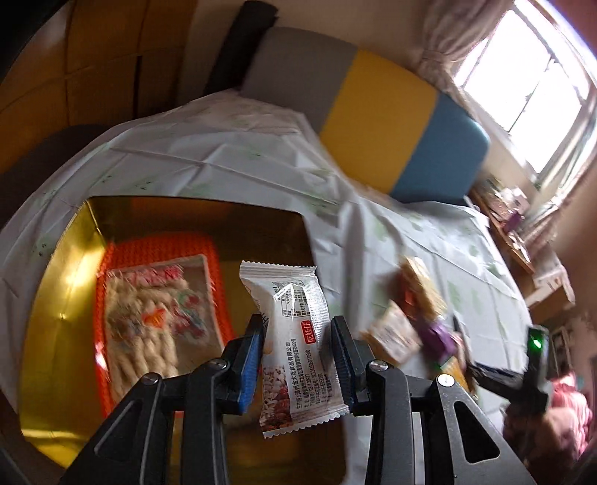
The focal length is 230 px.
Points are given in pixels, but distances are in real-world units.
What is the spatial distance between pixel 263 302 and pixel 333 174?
1.462ft

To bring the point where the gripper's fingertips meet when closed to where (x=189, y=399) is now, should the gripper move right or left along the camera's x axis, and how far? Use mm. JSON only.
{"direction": "left", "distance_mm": 31}

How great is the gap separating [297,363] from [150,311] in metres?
0.154

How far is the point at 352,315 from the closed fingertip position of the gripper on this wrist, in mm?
149

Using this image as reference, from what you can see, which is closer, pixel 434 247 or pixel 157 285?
pixel 157 285

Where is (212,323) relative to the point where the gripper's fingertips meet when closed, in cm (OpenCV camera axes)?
(-7.6, 2.3, 6.4)

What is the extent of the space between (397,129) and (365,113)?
15.0cm

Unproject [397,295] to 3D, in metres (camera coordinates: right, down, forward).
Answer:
(0.146, 0.051, 0.305)

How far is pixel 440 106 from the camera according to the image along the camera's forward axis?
0.650 metres

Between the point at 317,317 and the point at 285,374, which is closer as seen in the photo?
the point at 285,374

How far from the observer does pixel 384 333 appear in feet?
0.760

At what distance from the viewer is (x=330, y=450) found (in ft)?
0.446

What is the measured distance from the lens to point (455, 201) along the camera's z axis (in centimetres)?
88.7

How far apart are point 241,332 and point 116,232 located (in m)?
0.199

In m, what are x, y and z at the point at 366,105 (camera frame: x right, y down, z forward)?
(0.274, -0.604, 0.714)

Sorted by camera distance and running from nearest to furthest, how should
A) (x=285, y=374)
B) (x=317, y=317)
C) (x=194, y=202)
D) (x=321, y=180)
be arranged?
1. (x=285, y=374)
2. (x=317, y=317)
3. (x=194, y=202)
4. (x=321, y=180)

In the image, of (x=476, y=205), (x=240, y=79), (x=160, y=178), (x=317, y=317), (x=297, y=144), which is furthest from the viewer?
(x=476, y=205)

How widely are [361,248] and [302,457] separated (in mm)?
272

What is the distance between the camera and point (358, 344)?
0.292 feet

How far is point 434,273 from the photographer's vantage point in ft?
1.245

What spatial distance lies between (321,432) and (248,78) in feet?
3.446

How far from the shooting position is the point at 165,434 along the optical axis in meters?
0.048

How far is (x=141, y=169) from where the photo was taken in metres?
0.300

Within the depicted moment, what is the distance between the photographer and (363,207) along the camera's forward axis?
36.8cm

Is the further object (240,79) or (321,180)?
(240,79)

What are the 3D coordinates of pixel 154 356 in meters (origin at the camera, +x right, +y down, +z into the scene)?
(-0.120, 0.082, 0.155)

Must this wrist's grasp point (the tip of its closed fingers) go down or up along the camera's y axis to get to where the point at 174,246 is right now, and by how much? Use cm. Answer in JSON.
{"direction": "up", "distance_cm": 5.0}
